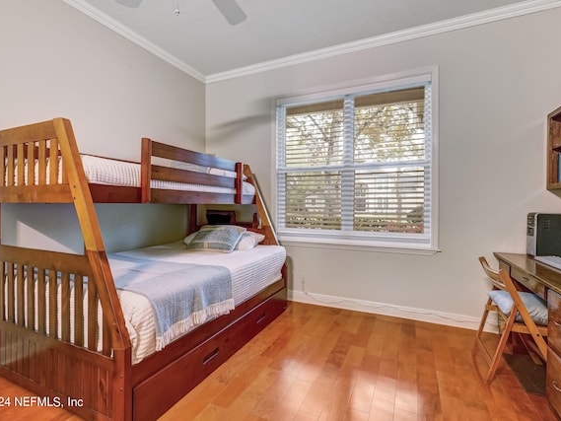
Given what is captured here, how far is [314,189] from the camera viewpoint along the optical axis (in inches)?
119

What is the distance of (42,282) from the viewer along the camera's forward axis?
59.8 inches

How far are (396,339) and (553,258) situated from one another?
120 centimetres

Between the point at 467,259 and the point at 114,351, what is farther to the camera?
the point at 467,259

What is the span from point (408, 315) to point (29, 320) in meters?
2.77

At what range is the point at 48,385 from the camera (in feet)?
4.92

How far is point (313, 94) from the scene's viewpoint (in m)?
2.91

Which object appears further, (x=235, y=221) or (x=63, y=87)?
(x=235, y=221)

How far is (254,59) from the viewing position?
301cm

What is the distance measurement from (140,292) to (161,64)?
98.1 inches

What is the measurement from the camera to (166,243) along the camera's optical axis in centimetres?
306

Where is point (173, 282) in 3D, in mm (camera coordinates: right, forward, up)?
(-588, 1550, -395)

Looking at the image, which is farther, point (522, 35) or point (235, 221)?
point (235, 221)

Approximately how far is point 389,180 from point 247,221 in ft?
5.28

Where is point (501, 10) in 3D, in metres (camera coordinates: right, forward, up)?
(1.74, 2.14, 1.58)

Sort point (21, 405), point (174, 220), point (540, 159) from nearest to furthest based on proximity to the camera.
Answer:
point (21, 405)
point (540, 159)
point (174, 220)

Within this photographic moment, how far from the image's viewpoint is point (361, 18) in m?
2.31

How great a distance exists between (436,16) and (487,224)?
69.7 inches

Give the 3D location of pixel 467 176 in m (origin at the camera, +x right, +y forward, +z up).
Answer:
(1.58, 2.30, 0.28)

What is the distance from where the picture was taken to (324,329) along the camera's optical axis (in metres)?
2.35

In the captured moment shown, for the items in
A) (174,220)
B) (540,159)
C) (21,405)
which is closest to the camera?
(21,405)

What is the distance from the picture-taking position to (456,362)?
1.83 meters

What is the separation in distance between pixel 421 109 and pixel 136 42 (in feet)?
8.91
